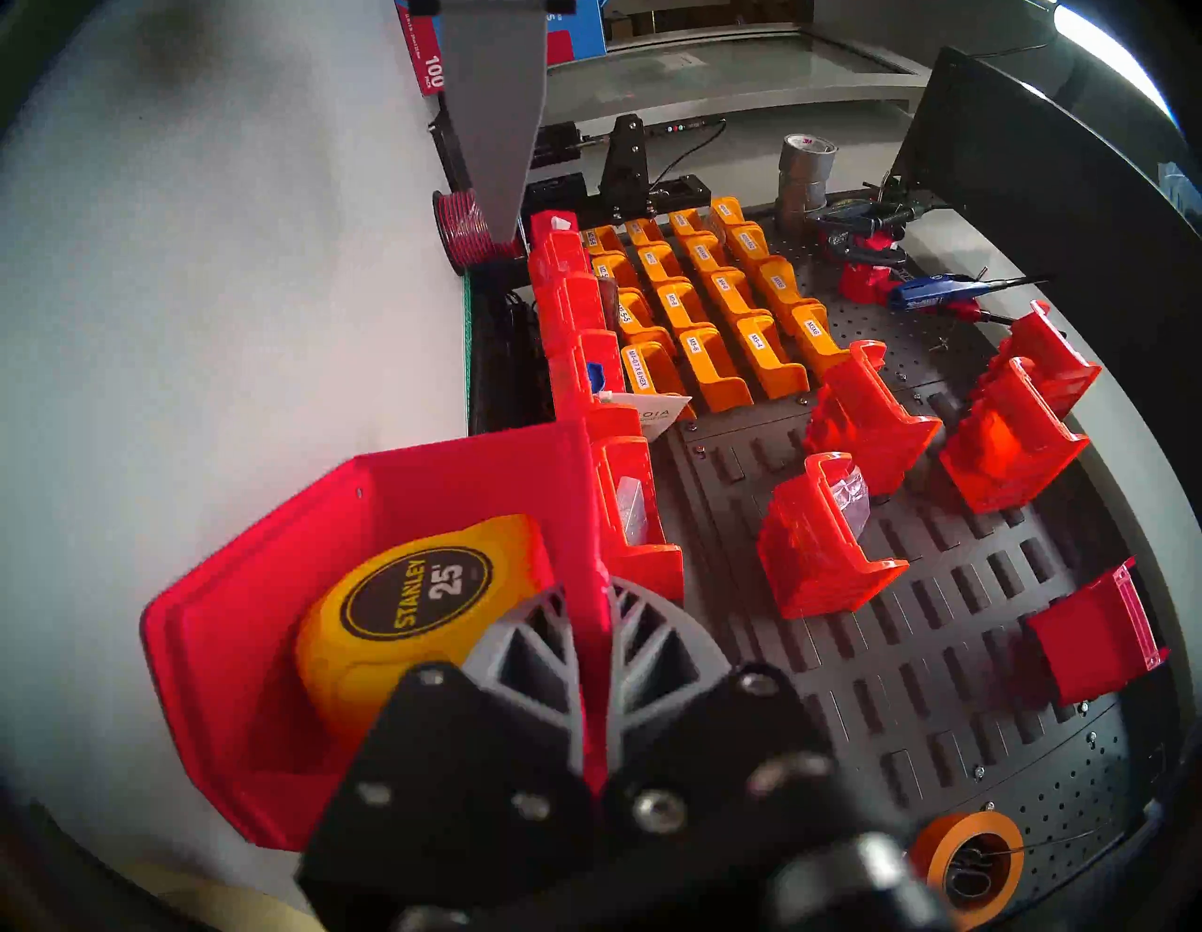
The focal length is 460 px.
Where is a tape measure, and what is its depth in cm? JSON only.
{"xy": [423, 600], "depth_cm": 12.1}
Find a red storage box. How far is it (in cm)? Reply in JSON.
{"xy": [252, 742], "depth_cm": 9.3}
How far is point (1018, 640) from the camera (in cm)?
38.8
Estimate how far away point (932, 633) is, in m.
0.412
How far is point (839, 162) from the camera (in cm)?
111.1
